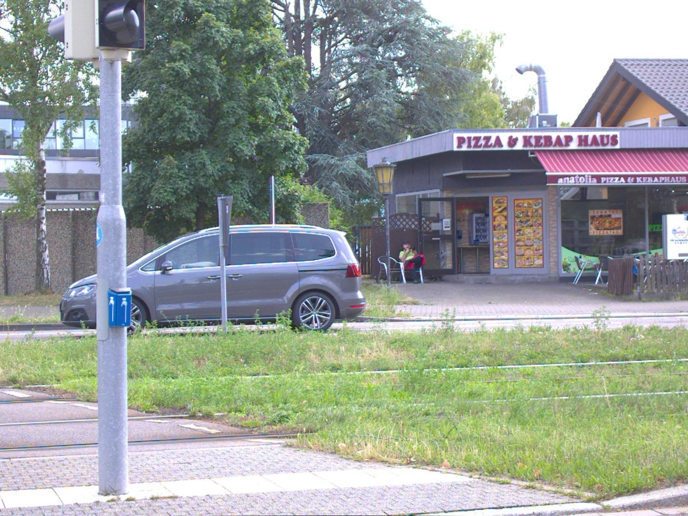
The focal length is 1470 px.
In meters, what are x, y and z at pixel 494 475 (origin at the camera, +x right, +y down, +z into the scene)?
(0.88, 1.26, 8.59)

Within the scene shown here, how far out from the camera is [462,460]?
899 cm

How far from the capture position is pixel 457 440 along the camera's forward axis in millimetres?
9779

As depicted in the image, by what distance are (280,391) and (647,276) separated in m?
22.6

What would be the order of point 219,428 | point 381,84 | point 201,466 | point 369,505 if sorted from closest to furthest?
point 369,505
point 201,466
point 219,428
point 381,84

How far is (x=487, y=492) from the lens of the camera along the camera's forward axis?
26.6 ft

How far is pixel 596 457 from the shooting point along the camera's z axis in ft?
28.8

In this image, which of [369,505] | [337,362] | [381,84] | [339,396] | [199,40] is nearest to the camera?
[369,505]

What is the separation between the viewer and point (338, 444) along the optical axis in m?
9.80

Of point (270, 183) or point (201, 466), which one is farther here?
point (270, 183)

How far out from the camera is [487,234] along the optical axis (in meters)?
41.0

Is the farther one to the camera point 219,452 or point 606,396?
point 606,396

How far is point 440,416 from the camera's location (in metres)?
11.7

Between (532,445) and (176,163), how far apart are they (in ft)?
79.6

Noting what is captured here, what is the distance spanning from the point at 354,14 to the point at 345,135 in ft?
16.9

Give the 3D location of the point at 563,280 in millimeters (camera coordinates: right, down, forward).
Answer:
(5706, 584, 38435)

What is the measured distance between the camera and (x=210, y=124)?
109ft

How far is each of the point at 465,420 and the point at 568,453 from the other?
1.44 metres

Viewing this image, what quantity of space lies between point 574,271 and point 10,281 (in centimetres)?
1533

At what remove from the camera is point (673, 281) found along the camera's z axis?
33.6 m

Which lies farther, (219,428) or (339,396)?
(339,396)

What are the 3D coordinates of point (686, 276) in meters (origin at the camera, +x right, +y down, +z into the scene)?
(7.82, 0.42, 33.72)

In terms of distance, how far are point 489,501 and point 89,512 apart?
6.97 ft
